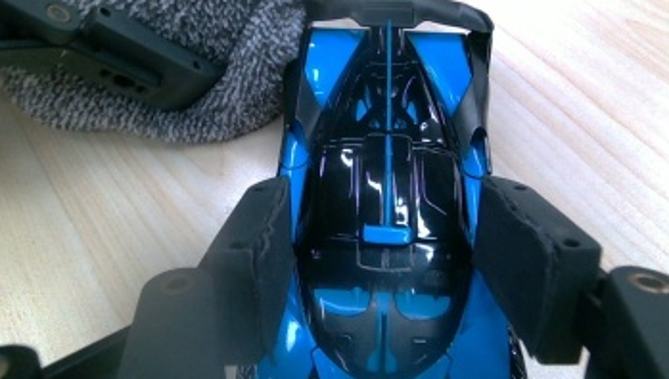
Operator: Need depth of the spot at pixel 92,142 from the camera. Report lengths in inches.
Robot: 6.1 in
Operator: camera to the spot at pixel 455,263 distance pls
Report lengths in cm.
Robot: 8.9 cm
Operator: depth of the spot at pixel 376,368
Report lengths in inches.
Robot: 3.3 in
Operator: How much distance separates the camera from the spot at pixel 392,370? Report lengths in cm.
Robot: 8.3 cm
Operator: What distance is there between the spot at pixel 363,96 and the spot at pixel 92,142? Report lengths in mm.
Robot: 106 mm
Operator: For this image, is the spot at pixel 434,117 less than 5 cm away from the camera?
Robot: nope
